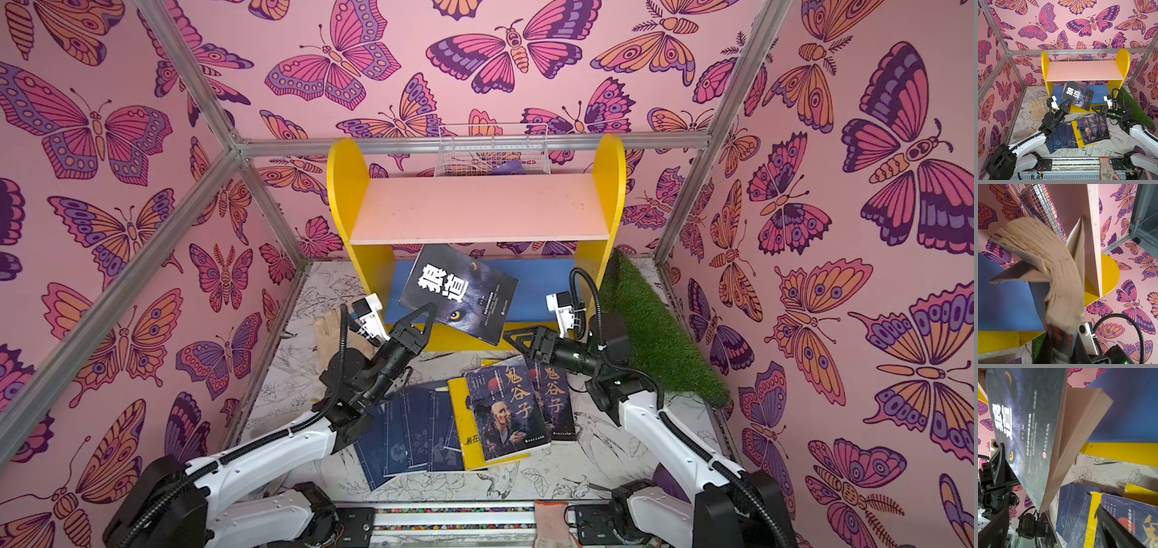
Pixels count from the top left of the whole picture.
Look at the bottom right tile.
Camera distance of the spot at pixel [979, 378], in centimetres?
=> 16.4 cm
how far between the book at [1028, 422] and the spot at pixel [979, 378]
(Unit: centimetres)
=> 17.0 cm
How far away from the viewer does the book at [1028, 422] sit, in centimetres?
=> 10.6 cm
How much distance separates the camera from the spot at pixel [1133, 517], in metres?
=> 0.203 m
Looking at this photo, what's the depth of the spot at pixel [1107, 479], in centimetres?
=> 34.9 cm
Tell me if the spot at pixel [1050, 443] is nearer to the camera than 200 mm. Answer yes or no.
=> Yes
